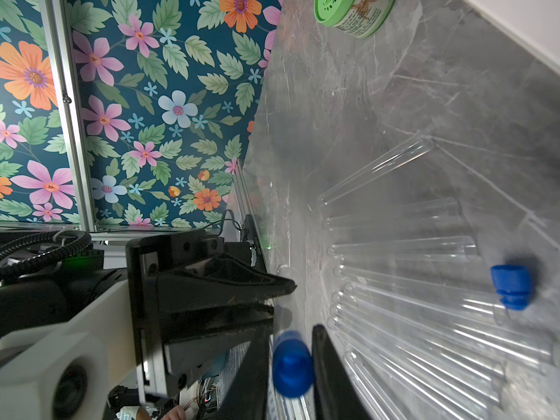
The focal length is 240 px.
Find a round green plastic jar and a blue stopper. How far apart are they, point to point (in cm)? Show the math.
Round green plastic jar: pixel (357, 16), depth ≈ 22.1 cm
Blue stopper: pixel (511, 279), depth ≈ 12.7 cm
Difference in the image plane ≈ 20.9 cm
Depth difference = 22.1 - 12.7 = 9.4 cm
Straight-line distance = √(difference in the image plane² + depth difference²) = √(20.9² + 9.4²) = 22.9 cm
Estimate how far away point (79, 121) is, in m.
0.54
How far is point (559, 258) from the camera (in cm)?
11.8
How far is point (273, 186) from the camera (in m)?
0.45
